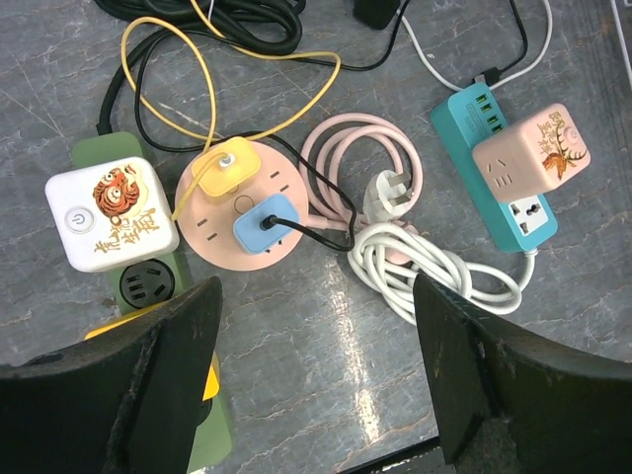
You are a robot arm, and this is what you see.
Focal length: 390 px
width of the plug located at column 387, row 195 in scene (centimetres) = 3.4
the plug located at column 387, row 195/the teal power strip farther from lens = teal power strip
